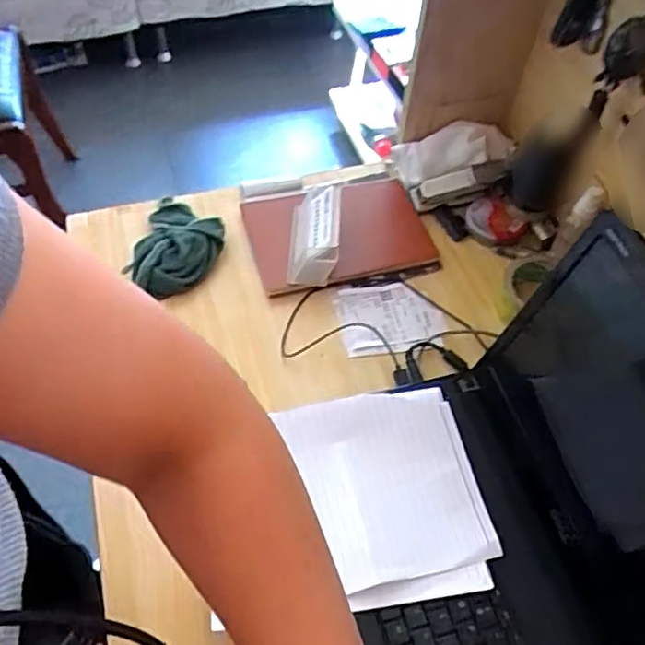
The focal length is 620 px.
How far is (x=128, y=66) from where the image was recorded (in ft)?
7.732

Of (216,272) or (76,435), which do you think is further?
(216,272)

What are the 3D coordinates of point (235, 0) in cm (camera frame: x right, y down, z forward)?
(-26.4, -97.7, 188.1)

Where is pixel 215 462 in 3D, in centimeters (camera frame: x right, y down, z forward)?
(-5.4, 7.0, 30.9)

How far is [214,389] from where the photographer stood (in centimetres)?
30.3

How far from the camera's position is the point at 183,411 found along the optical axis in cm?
29.8

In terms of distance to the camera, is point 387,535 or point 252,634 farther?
point 387,535

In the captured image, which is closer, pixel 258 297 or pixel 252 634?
pixel 252 634

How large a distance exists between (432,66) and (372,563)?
52.6 cm

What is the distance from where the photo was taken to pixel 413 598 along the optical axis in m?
0.492

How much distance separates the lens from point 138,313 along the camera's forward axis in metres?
0.272

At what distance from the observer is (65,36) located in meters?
2.091

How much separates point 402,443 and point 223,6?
72.47 inches

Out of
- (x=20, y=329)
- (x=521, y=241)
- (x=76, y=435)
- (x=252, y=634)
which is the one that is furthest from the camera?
(x=521, y=241)

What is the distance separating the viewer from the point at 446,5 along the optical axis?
0.635 m

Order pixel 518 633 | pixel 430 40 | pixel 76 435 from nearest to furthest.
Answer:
pixel 76 435, pixel 518 633, pixel 430 40

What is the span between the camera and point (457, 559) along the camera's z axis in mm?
507

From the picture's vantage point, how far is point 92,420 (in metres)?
0.281

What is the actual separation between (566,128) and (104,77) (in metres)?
2.189

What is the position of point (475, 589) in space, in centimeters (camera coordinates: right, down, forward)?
(12.3, 21.4, 49.8)

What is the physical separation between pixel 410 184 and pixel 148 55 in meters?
1.821

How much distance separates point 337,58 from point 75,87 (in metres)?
1.096

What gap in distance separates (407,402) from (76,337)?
0.360m
